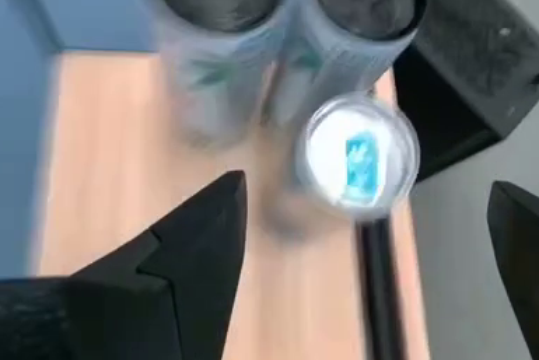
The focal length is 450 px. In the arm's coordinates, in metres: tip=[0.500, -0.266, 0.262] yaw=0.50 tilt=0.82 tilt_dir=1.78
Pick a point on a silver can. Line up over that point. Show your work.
Silver can: pixel (357, 151)
Where the gripper would land: (254, 279)
Error right in the image ≈ 0.022 m
Error up in the image ≈ 0.039 m
Image right, in the arm's axes = (cos(yaw), sin(yaw)) = (cos(0.50), sin(0.50)) = (0.878, 0.479)
Image up, in the arm's axes = (-sin(yaw), cos(yaw)) = (-0.479, 0.878)
Move = error right × image right + error up × image up = 0.022 × (0.878, 0.479) + 0.039 × (-0.479, 0.878) = (0.001, 0.045) m
Goal = tip + move = (0.500, -0.266) + (0.001, 0.045) = (0.501, -0.221) m
Distance to move = √(0.001² + 0.045²) = 0.045 m
Lined up already (within 0.02 m)? 0.045 ≥ 0.02, so no
